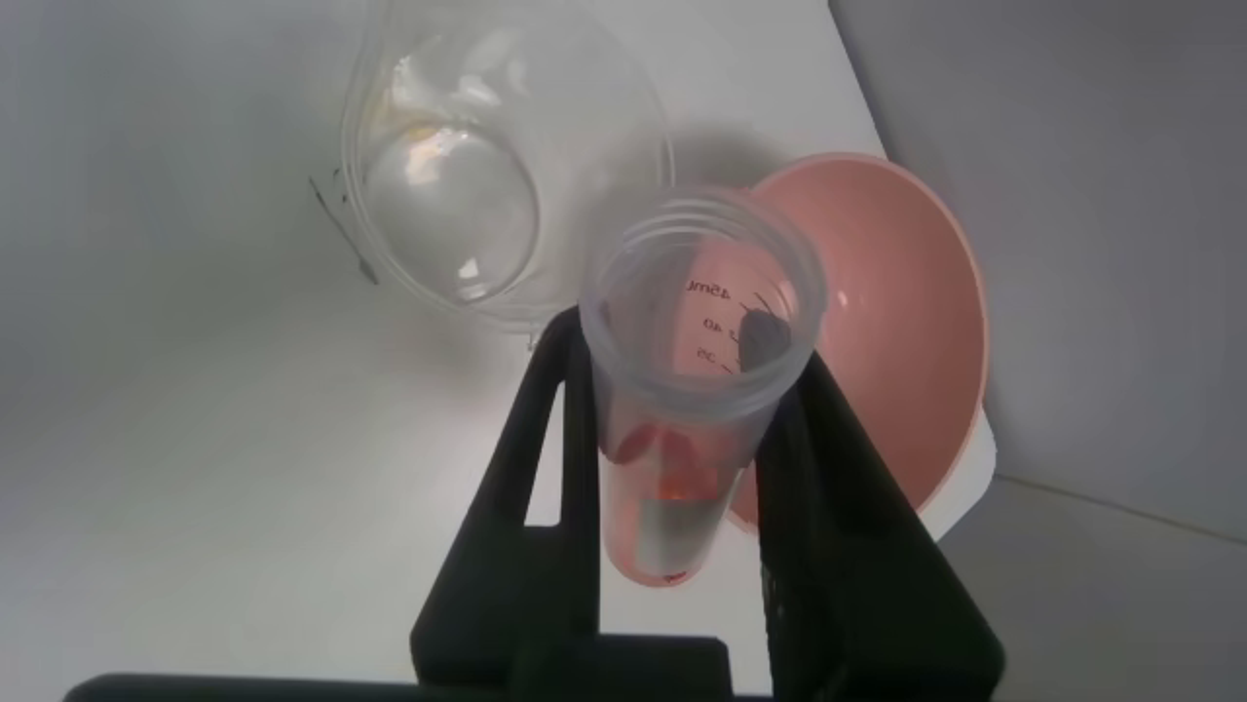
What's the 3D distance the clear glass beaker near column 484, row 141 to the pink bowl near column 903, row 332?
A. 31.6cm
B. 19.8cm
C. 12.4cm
B.
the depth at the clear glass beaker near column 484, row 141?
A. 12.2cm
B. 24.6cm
B.
